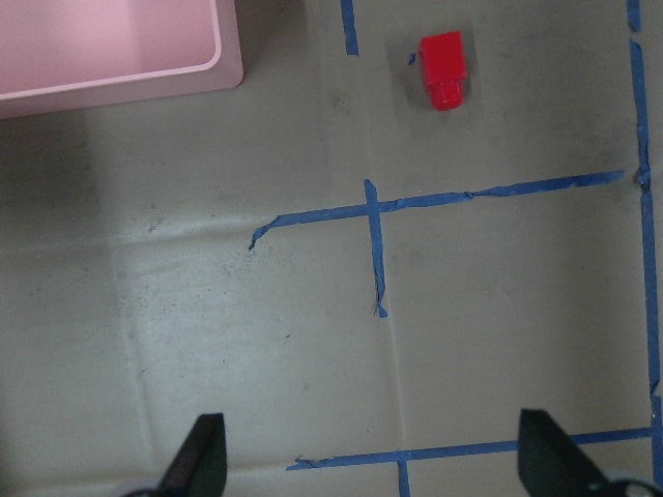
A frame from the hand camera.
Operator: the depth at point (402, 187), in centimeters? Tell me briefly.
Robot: Looking through the camera, point (402, 187) is about 43.5 cm away.
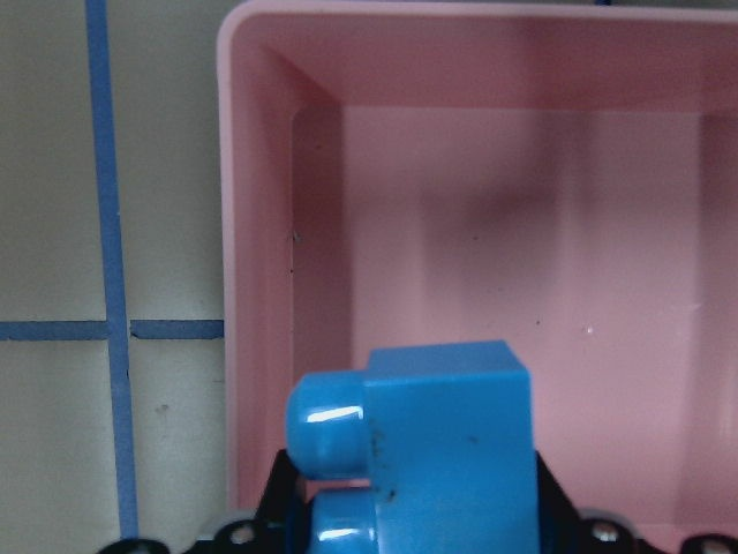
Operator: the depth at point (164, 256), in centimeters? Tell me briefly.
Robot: Looking through the camera, point (164, 256) is about 27.8 cm away.
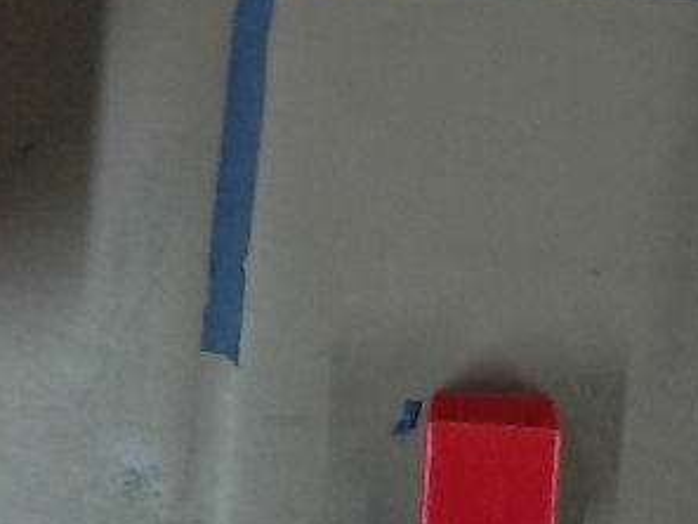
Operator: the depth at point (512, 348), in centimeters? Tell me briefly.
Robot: Looking through the camera, point (512, 348) is about 27.9 cm away.
